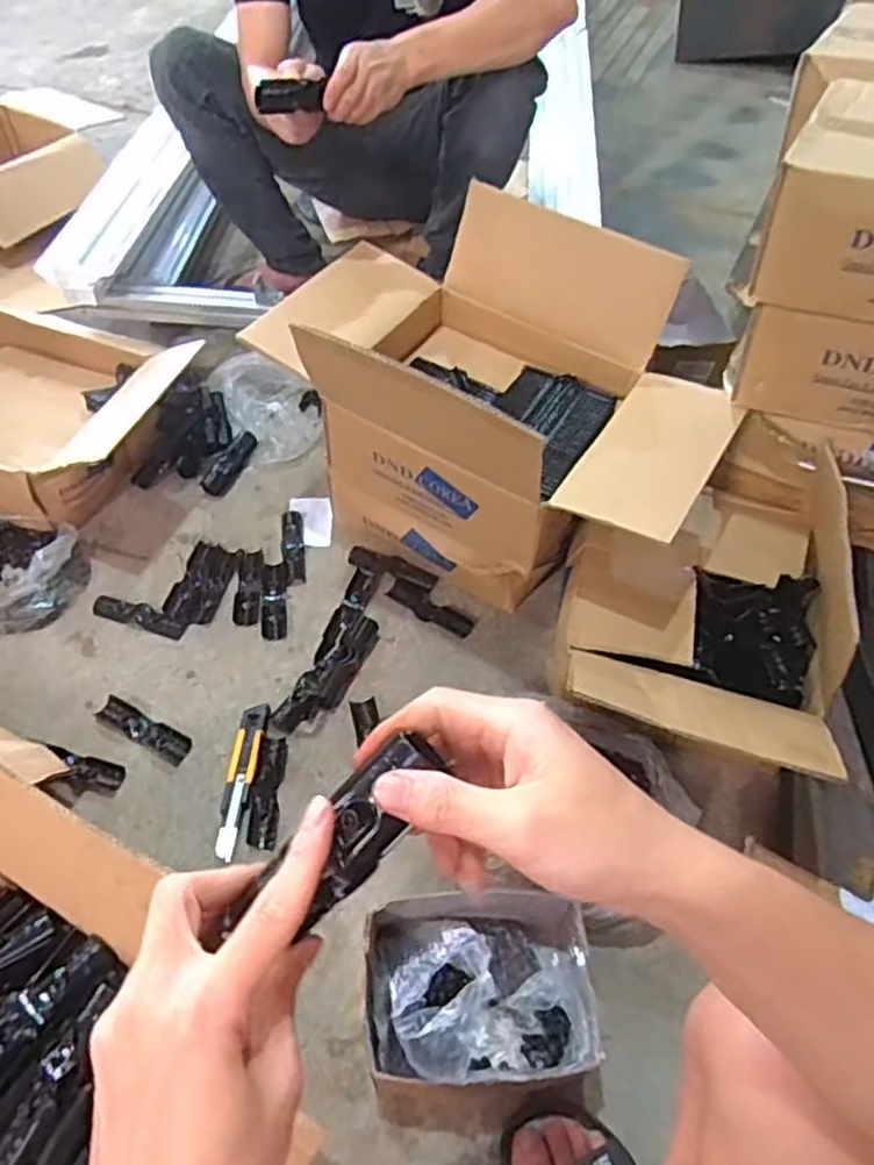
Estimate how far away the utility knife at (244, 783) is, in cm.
90.9
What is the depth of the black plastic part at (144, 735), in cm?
94.5
